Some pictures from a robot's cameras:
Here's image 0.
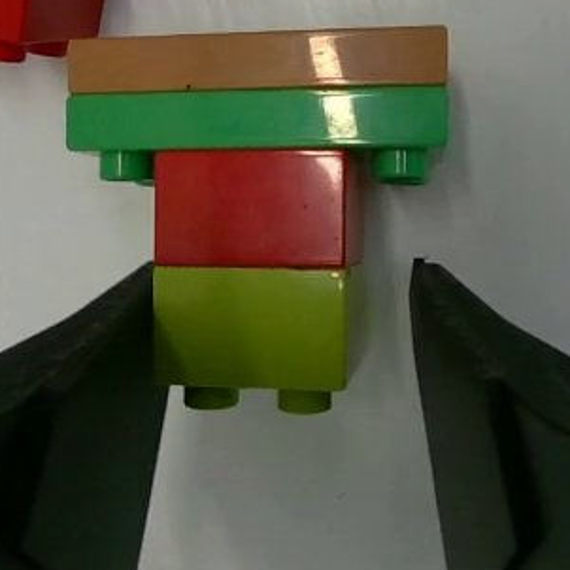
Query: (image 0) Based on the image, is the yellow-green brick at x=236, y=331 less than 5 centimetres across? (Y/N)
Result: Y
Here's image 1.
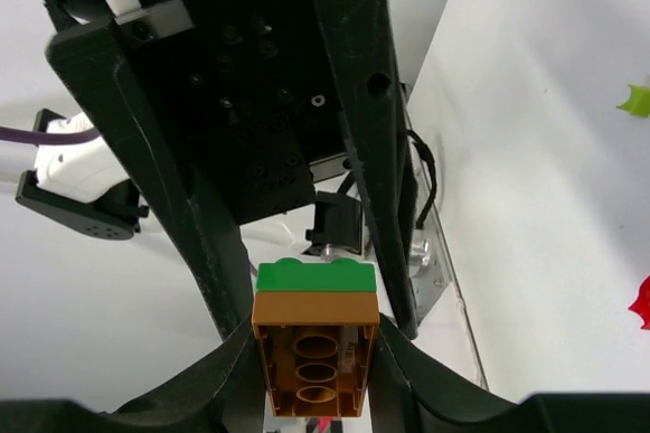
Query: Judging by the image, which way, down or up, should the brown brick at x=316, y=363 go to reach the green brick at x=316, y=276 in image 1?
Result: up
